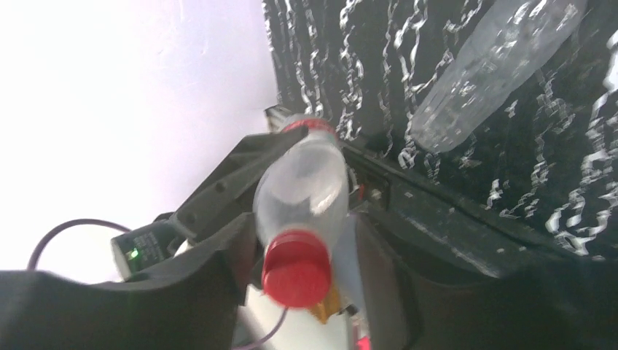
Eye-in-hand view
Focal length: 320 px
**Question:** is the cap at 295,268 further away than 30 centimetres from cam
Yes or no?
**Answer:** no

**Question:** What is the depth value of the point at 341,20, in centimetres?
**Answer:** Looking through the camera, the point at 341,20 is about 46.5 centimetres away.

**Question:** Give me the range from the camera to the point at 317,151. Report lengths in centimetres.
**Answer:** The point at 317,151 lies at roughly 18.7 centimetres from the camera.

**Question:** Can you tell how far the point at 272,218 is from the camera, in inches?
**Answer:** The distance from the camera to the point at 272,218 is 7.1 inches.

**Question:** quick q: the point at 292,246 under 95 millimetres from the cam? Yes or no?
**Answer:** no

